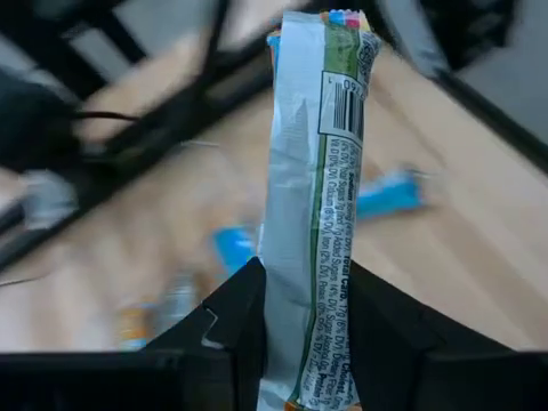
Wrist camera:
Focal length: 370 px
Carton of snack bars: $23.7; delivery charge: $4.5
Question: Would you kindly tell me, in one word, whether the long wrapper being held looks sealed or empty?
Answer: Sealed

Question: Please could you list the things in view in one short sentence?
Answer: There is a long wrapped bar with a barcode, dark gripper fingers, a black frame, and some blurry blue and orange items on a wooden-looking surface.

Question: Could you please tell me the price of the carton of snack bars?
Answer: $23.7

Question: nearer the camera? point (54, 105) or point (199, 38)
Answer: Point (54, 105).

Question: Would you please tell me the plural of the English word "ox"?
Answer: Oxen

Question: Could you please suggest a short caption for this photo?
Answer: Wrapped snack bar held by a gripper

